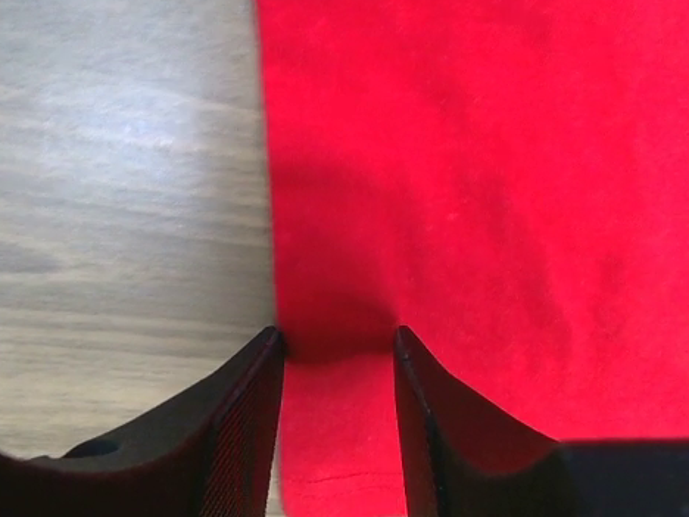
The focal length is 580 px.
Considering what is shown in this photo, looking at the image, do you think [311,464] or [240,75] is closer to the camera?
[240,75]

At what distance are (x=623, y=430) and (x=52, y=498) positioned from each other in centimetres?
17.9

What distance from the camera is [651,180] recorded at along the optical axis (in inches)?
5.55

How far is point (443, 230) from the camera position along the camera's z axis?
0.144 m

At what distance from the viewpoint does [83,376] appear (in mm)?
156

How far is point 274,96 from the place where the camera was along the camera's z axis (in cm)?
12.5

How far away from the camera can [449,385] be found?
101 mm

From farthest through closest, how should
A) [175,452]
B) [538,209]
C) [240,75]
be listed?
[538,209] → [240,75] → [175,452]

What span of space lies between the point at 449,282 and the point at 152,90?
85 millimetres

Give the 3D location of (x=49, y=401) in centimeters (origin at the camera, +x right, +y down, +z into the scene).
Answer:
(-8.1, 3.9, 15.9)

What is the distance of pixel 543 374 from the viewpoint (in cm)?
16.7

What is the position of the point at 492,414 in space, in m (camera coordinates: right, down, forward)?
(0.023, 0.024, 0.088)

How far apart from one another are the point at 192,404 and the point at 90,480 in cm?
5.0

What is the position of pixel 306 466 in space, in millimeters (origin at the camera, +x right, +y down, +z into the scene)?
(-12, 64, 176)

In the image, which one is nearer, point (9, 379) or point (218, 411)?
point (218, 411)

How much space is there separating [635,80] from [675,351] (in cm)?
8.4

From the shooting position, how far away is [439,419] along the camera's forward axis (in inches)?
3.36

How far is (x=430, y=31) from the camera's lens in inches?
4.81

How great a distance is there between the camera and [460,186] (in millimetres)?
139

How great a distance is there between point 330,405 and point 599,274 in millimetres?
84

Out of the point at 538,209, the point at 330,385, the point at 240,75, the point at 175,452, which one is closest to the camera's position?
the point at 175,452

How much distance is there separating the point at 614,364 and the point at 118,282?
5.52 inches

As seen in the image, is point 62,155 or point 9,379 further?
point 9,379
